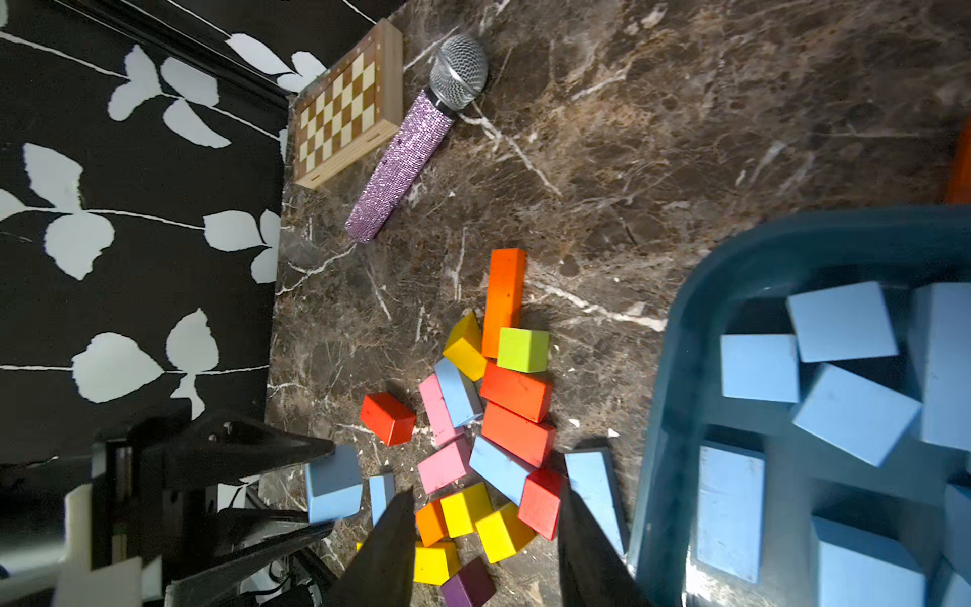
If the blue block seen at x=841, y=319 were packed so it is in the same image column as the orange block seen at x=527, y=439, would that mean pushing it left?
yes
Taking error as where the robot ended minus where it should be, in image x increasing rightward: if it should be at the blue block seen at x=841, y=319 but ended at the glittery purple bar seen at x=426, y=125, is the error negative or positive?
negative
